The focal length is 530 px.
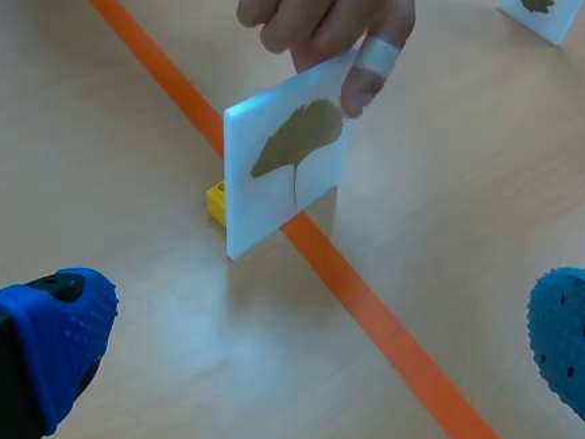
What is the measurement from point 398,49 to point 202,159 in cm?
13.9

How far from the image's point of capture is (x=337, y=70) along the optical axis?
0.262 m

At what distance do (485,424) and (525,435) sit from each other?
0.063ft

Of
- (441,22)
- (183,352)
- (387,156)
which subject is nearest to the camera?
(183,352)

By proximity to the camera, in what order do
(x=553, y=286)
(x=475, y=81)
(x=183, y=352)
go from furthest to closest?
(x=475, y=81), (x=183, y=352), (x=553, y=286)

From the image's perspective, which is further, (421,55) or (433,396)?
(421,55)

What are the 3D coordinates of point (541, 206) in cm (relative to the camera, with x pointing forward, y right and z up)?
(32.8, 15.2, 0.7)

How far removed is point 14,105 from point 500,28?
357 millimetres

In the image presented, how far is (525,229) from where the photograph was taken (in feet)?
1.043

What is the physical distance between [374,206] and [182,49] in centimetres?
18.3

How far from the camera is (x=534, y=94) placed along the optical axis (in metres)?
0.383

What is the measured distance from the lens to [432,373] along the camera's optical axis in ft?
0.864

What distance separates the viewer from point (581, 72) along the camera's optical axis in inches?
15.77

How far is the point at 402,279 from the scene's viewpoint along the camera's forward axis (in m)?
0.293

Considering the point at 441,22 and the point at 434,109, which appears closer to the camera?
the point at 434,109

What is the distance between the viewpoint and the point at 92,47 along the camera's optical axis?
0.384 meters

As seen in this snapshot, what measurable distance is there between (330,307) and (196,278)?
0.074 metres

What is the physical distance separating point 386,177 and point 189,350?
16.0cm

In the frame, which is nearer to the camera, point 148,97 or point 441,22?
point 148,97

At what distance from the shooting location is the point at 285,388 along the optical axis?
25.4 centimetres

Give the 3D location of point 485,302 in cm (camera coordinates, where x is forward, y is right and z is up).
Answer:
(28.8, 10.6, -4.6)

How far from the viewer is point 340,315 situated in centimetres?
27.8

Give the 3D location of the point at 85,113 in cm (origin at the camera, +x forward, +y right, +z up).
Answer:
(34.8, -13.4, 6.8)
